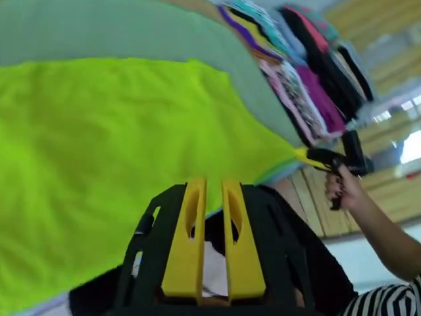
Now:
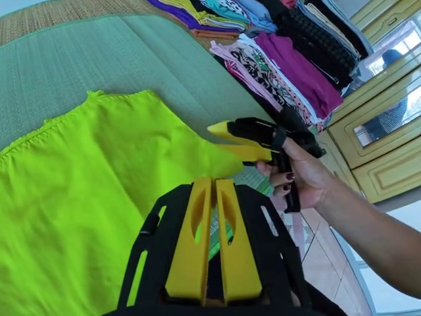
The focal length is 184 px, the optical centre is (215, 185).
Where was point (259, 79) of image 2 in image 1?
[291, 96]
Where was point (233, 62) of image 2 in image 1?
[275, 79]
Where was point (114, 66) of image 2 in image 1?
[203, 50]
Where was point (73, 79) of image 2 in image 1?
[177, 44]
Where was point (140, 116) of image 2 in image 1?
[221, 87]
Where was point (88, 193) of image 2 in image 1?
[190, 113]
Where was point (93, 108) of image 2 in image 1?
[195, 67]
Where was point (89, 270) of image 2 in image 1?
[183, 156]
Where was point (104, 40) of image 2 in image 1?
[194, 28]
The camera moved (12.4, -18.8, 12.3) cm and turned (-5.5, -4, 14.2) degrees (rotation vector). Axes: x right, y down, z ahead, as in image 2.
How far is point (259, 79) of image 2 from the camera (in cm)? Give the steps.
Same point in image 1: (291, 96)
Lens distortion: too large to triangulate
Estimated depth ≈ 53.6 cm
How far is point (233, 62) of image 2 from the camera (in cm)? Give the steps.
Same point in image 1: (275, 79)
Lens distortion: too large to triangulate
Estimated depth ≈ 54.4 cm
